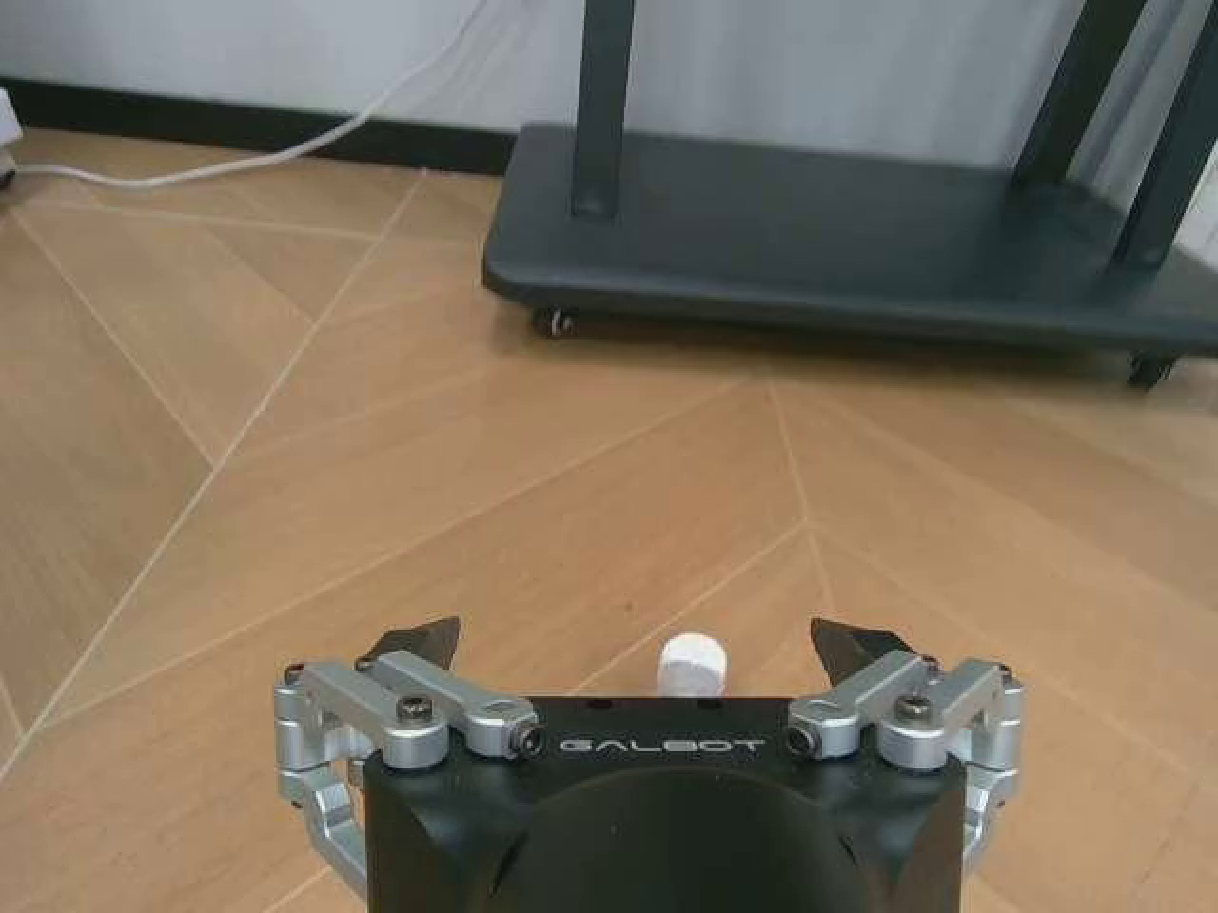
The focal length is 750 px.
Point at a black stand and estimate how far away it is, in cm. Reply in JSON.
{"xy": [615, 223], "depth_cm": 67.4}
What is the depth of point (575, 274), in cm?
58.8
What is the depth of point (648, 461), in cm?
54.6
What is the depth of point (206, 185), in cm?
88.5
